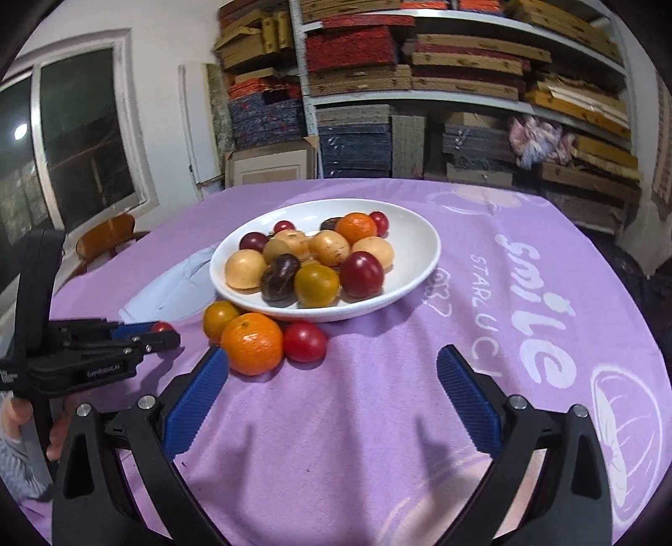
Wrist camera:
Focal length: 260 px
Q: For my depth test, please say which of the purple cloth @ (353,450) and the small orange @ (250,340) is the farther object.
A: small orange
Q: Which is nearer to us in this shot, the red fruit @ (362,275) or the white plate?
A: red fruit
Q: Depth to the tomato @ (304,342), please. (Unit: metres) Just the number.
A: 0.181
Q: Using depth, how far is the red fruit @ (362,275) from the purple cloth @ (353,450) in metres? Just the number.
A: 0.137
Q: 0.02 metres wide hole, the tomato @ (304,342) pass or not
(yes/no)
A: no
